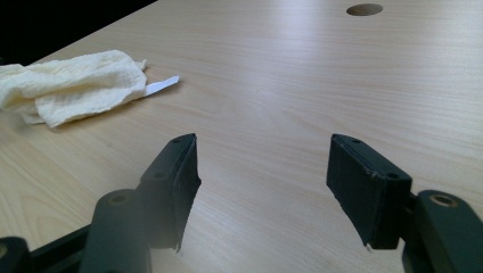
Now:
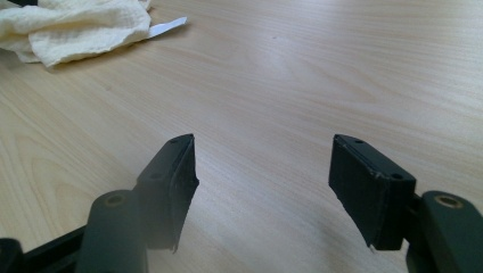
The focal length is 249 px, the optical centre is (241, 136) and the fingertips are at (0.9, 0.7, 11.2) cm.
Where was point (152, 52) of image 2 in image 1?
[148, 109]
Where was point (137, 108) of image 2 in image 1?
[136, 163]
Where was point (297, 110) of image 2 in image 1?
[281, 157]
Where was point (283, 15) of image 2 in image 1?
[263, 70]
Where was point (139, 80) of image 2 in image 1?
[137, 136]
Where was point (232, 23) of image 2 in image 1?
[220, 79]
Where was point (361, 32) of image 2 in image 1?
[332, 83]
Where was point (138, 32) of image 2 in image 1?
[135, 91]
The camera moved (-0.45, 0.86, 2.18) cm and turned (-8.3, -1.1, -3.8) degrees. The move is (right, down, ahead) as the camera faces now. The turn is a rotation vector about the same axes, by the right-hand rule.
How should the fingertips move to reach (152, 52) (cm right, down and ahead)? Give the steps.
Same point in image 1: (148, 109)
Lens distortion: small
Without the rotation = (148, 109) rotated by (8.3, 1.1, 3.8) degrees = (154, 66)
Parallax in y = 66 − 52 = 14 px
Pixels from centre = 66 − 136 = -70 px
Depth = (focal length × move down − pixels from centre × move ahead) ÷ parallax = (249 × 0.86 − (-70) × 2.18) ÷ 14 = (214.14 − (-152.6)) ÷ 14 = 366.74 ÷ 14 = 26.2 cm
Right of the camera = (x − centre x) × depth ÷ focal length = (152 − 241) × 26.2 ÷ 249 = -9.4 cm
Down from the camera = (y − centre y) × depth ÷ focal length = (52 − 136) × 26.2 ÷ 249 = -8.8 cm
Offset = (right, down, depth) − fingertips = (-9.4, -8.8, 26.2) − (0.9, 0.7, 11.2) = (-10.3, -9.5, 15.0) cm
Between the fingers? no
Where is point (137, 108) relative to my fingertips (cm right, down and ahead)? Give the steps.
Same point in image 1: (136, 163)
Lens distortion: small
Without the rotation = (136, 163) rotated by (8.3, 1.1, 3.8) degrees = (142, 120)
Parallax in y = 120 − 108 = 12 px
Pixels from centre = 120 − 136 = -16 px
Depth = (focal length × move down − pixels from centre × move ahead) ÷ parallax = (249 × 0.86 − (-16) × 2.18) ÷ 12 = (214.14 − (-34.88)) ÷ 12 = 249.02 ÷ 12 = 20.8 cm
Right of the camera = (x − centre x) × depth ÷ focal length = (137 − 241) × 20.8 ÷ 249 = -8.7 cm
Down from the camera = (y − centre y) × depth ÷ focal length = (108 − 136) × 20.8 ÷ 249 = -2.3 cm
Offset = (right, down, depth) − fingertips = (-8.7, -2.3, 20.8) − (0.9, 0.7, 11.2) = (-9.6, -3.0, 9.6) cm
Between the fingers? no
